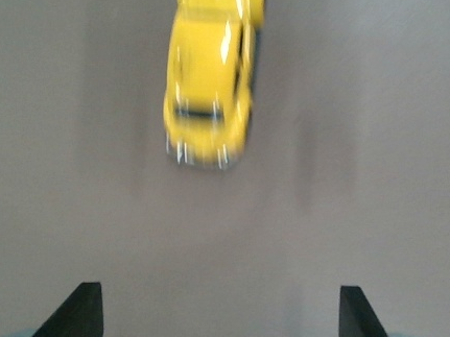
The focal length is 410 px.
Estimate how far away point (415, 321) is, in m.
0.216
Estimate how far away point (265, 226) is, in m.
0.227
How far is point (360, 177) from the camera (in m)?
0.222
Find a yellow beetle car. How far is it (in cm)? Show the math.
Pixel: (219, 19)
Opposite edges: (168, 57), (253, 67)
Size in the image = sqrt((253 - 168)**2 + (67 - 57)**2) = 86 px
Physical size ~ 4.3 cm
Distance = focal length * physical size / size in the image = 410 * 4.3 / 86 = 20.5 cm
